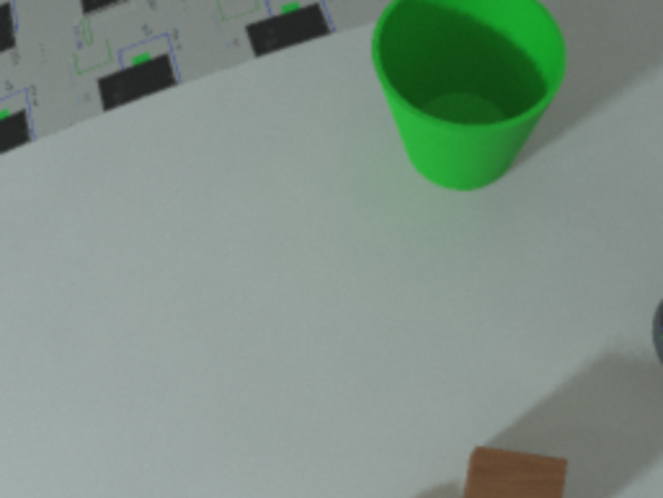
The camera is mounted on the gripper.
### How far away from the viewer does the cup at (468, 73) sit, in inches? Format: JSON
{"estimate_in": 16.2}

### Which sits further from the lens, point (91, 403) or point (168, 94)? Format: JSON
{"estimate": "point (168, 94)"}

### If I'm looking through this camera, how far away is point (323, 308), in inches? Format: JSON
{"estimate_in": 15.6}

### Point (205, 220) — depth, in inches? Format: JSON
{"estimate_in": 16.5}

### Not the pixel distance, the real one: how far is point (313, 91) from point (168, 94), in inches? Format: JSON
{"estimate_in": 3.2}

### Estimate how far from the lens point (313, 91) is. (Unit: inches) Format: JSON
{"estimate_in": 17.3}

### Depth reading at point (573, 39), in inches? Format: JSON
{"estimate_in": 17.2}

